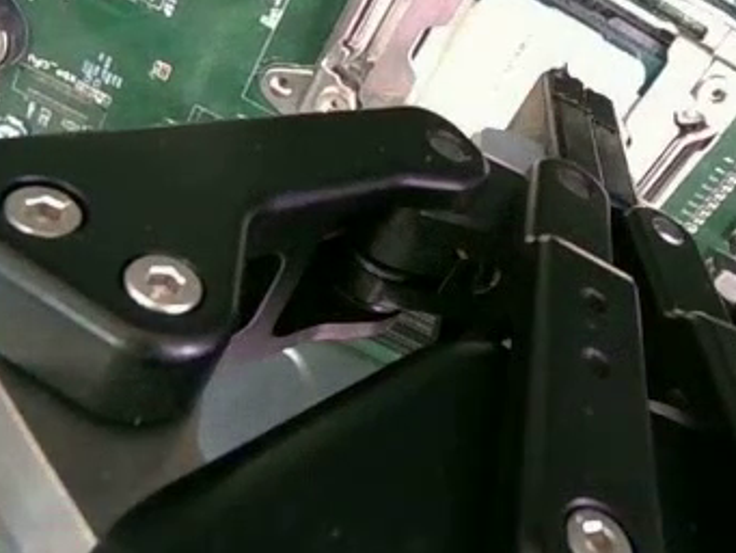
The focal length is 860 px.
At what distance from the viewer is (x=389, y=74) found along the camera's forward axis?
0.594ft

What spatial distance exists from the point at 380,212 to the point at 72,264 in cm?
4.1

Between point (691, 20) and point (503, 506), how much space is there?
0.438ft

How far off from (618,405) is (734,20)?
0.12 metres

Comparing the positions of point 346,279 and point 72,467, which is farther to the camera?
point 346,279

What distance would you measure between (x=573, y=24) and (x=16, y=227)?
0.12 meters

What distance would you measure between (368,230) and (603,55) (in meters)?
0.09

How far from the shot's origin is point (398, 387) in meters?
0.08

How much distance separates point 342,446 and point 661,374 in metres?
0.05

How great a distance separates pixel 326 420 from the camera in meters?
0.08

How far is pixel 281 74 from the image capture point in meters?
0.19

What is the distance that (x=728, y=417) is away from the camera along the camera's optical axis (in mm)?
84

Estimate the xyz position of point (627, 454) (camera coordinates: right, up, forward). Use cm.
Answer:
(2.2, -1.5, 7.3)

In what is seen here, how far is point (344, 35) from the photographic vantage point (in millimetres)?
179

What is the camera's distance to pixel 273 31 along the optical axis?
18.8 centimetres

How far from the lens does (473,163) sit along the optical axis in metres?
0.11

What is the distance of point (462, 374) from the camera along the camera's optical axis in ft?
0.28

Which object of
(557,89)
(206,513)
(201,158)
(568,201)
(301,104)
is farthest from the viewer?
(301,104)

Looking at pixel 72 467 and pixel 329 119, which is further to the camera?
pixel 329 119

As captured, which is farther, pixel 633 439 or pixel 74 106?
pixel 74 106

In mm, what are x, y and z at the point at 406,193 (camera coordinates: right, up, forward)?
(5, 10, 106)

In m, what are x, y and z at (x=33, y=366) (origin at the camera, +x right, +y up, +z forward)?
(-0.028, -0.007, 0.077)

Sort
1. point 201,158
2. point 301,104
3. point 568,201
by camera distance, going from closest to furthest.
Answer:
point 201,158 → point 568,201 → point 301,104
